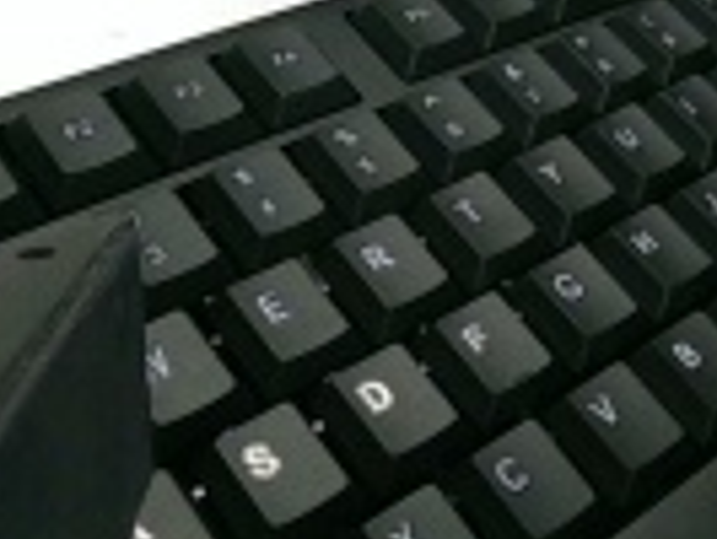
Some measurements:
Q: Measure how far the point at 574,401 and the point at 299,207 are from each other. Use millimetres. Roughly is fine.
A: approx. 49 mm
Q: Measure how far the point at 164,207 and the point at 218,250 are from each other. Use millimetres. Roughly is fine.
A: approx. 10 mm
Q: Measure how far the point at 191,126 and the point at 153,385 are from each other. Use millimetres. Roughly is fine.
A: approx. 45 mm
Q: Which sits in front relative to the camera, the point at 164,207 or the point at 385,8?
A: the point at 164,207
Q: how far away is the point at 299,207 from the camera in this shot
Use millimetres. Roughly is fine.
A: approx. 175 mm
